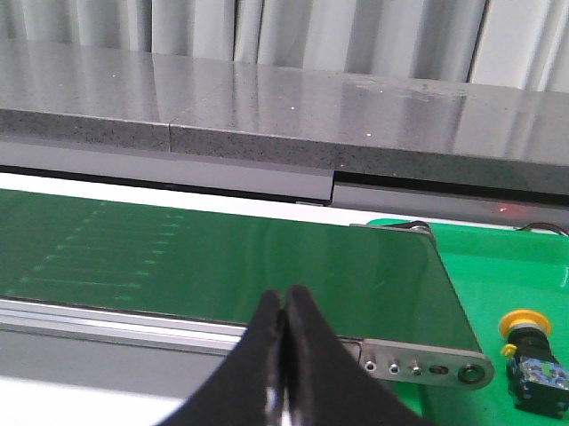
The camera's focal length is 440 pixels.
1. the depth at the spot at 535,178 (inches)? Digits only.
21.7
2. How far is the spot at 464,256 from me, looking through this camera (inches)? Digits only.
19.8
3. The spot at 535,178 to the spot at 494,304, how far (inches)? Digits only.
8.2
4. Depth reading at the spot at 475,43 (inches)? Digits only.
42.3
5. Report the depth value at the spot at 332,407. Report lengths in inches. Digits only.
2.5
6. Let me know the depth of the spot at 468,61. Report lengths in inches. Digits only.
43.1
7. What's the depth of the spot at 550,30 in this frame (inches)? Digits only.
40.0
